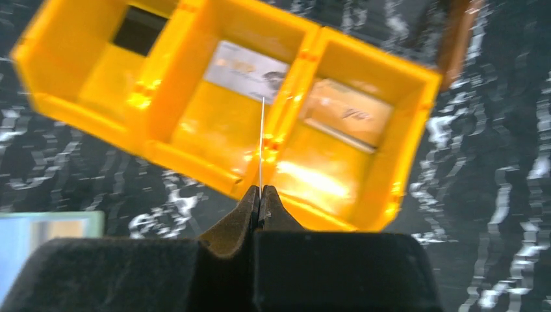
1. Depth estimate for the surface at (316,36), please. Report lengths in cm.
I'd estimate 25.7 centimeters.
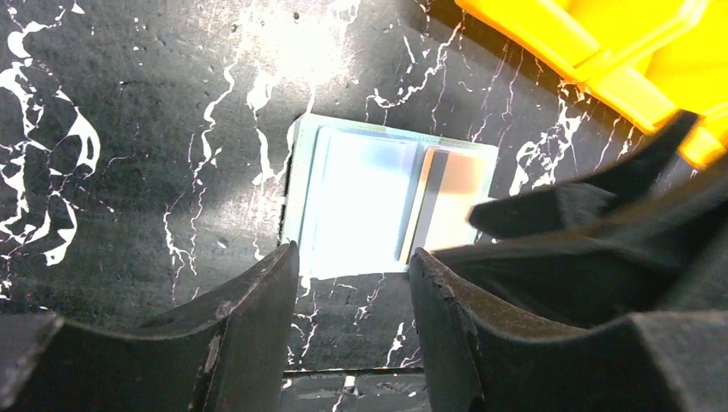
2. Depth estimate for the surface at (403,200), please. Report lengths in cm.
I'd estimate 25.9 centimeters.
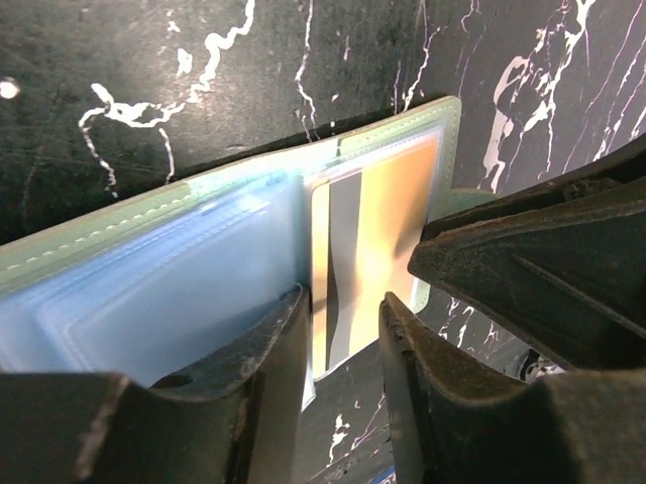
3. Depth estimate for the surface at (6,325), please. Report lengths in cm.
I'd estimate 8.9 centimeters.
